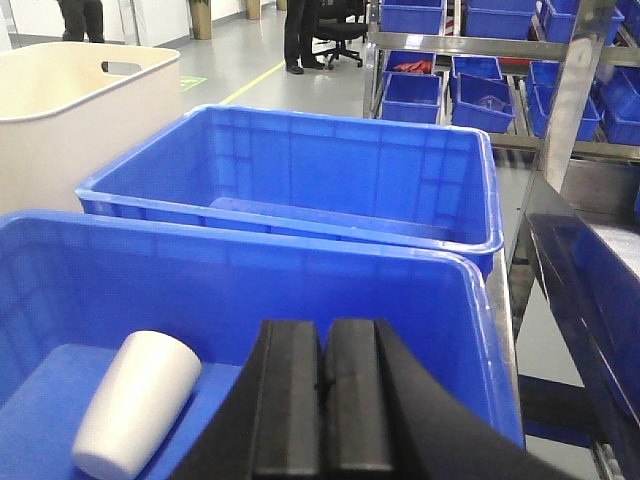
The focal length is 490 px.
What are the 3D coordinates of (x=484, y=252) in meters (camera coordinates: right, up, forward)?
(0.145, -0.024, 0.425)

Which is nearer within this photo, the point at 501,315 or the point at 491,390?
the point at 491,390

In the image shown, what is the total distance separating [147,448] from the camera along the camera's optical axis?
39.5cm

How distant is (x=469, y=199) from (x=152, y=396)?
0.439 meters

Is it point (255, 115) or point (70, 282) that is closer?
point (70, 282)

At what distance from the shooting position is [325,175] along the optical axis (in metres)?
0.763

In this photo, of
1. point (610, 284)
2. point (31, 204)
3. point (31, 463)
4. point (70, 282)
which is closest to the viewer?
point (610, 284)

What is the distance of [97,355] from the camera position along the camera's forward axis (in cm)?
51.9

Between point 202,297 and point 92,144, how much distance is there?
0.252m

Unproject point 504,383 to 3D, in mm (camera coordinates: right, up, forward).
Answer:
(113, -95, 298)

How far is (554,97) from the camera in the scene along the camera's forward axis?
0.662 m

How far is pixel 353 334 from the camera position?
0.349 feet

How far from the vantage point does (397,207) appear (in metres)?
0.758

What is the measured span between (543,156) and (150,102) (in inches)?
21.61

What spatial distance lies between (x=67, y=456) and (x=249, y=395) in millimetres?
423

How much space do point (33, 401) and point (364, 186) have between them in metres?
0.496

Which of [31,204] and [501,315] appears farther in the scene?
[31,204]

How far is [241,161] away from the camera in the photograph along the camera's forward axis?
2.585 feet

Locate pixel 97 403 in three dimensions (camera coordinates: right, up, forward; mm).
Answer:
(-173, -142, 399)

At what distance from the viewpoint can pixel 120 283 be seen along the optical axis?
478mm

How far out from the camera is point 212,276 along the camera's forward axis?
0.455m

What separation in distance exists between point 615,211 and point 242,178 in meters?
0.553

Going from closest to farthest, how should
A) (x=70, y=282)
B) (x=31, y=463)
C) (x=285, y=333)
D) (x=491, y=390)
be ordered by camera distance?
(x=285, y=333)
(x=491, y=390)
(x=31, y=463)
(x=70, y=282)
